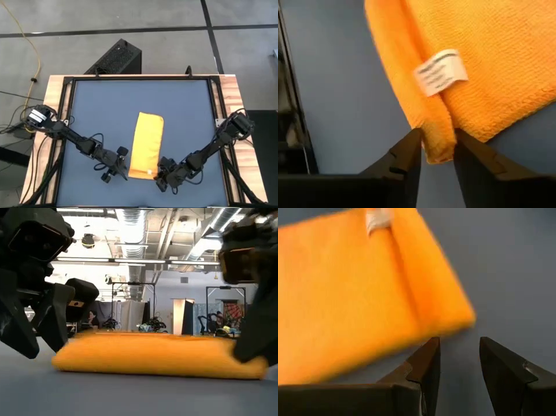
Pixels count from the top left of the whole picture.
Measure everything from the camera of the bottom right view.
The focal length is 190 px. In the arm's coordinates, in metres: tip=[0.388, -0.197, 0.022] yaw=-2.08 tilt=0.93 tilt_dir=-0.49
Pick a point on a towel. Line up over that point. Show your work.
Towel: at (342, 295)
Spot straight below the gripper: (458, 359)
Offset right in the image ≈ -0.088 m
Offset up in the image ≈ 0.047 m
Image right, in the arm's axes = (cos(yaw), sin(yaw)) = (cos(-2.08), sin(-2.08)) = (-0.487, -0.873)
Image up, in the arm's axes = (-sin(yaw), cos(yaw)) = (0.873, -0.487)
Move = offset right × image right + offset up × image up = -0.088 × (-0.487, -0.873) + 0.047 × (0.873, -0.487) = (0.084, 0.054) m
Goal = tip + move = (0.388, -0.197) + (0.084, 0.054) = (0.472, -0.143) m
Distance to move = √(0.084² + 0.054²) = 0.100 m
Lined up before the move (within 0.02 m)? 0.100 ≥ 0.02, so no
